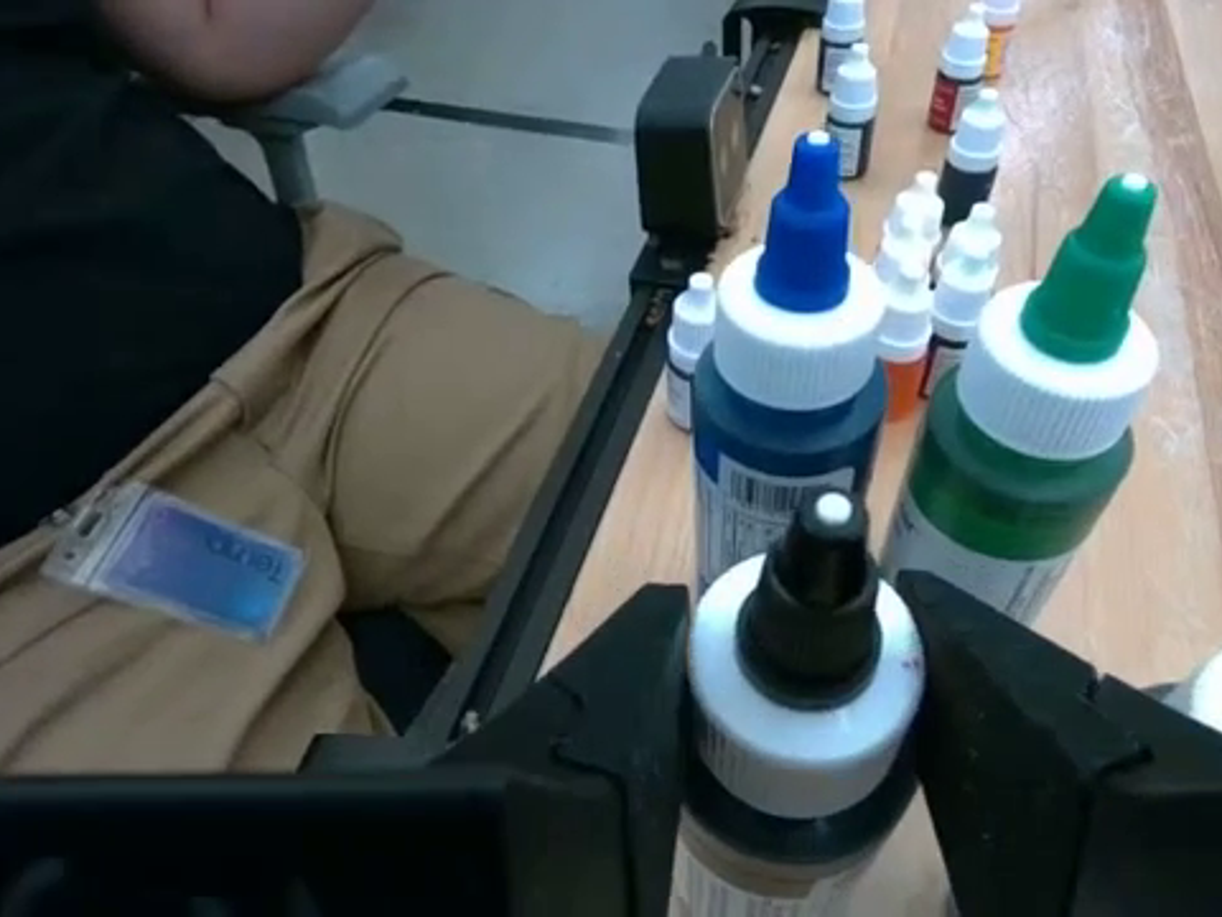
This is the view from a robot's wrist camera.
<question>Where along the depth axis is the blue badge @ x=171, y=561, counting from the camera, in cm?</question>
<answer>44.9 centimeters.</answer>
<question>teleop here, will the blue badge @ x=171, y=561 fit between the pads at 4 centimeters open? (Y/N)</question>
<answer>N.</answer>
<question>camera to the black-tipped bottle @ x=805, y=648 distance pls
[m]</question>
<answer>0.083 meters.</answer>
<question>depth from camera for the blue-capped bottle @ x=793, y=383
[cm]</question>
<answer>12.9 centimeters.</answer>
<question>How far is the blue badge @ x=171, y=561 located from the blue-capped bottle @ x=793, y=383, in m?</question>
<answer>0.450 meters.</answer>
